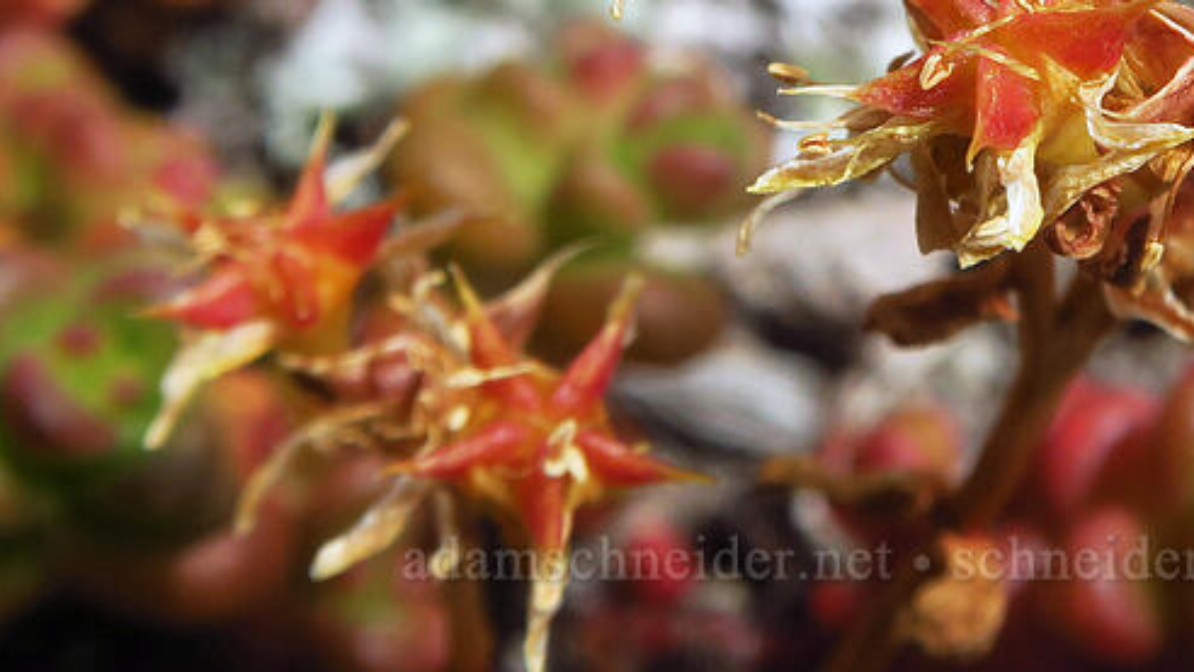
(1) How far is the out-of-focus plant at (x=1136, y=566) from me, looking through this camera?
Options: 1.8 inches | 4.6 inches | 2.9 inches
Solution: 4.6 inches
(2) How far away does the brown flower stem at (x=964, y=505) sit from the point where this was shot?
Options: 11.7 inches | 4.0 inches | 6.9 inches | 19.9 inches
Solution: 4.0 inches
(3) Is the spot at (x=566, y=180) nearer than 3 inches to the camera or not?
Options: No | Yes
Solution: No
